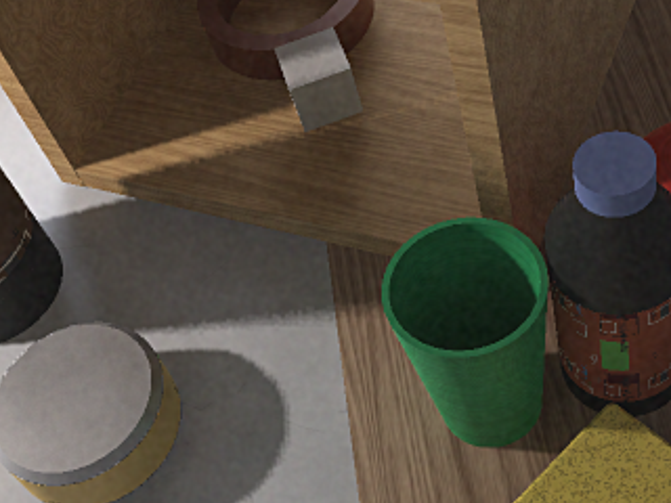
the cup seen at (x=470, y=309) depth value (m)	0.531
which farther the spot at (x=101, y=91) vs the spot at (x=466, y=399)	spot at (x=101, y=91)
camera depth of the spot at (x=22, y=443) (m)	0.553
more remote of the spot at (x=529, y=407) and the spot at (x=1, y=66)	spot at (x=1, y=66)
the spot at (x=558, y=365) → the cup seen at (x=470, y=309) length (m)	0.056
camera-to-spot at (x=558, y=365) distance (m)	0.553
